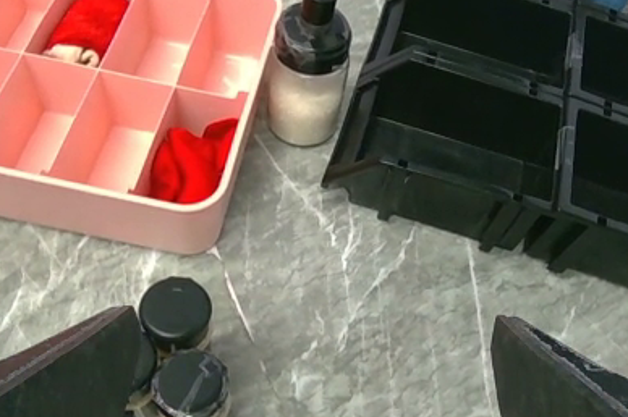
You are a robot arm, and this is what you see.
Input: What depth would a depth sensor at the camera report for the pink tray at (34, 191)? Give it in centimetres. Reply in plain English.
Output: The pink tray sits 42.8 cm from the camera.
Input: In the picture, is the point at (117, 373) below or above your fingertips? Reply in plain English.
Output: In the picture, the point at (117, 373) is below the fingertips.
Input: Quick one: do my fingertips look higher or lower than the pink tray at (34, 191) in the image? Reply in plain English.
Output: In the image, the fingertips appear lower than the pink tray at (34, 191).
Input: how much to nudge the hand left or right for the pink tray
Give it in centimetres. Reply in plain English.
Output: Compared with the fingertips, the pink tray sits off to the side by 20.4 cm to the left.
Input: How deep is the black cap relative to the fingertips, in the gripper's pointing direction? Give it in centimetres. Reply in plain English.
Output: Looking down the gripper's axis, the fingertips are behind the black cap by 33.3 cm.
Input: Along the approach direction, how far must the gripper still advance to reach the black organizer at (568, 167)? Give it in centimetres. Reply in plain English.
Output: In the gripper's forward direction, the gap from the tips to the black organizer measures 27.6 cm.
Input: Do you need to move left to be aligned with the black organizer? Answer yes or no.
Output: no
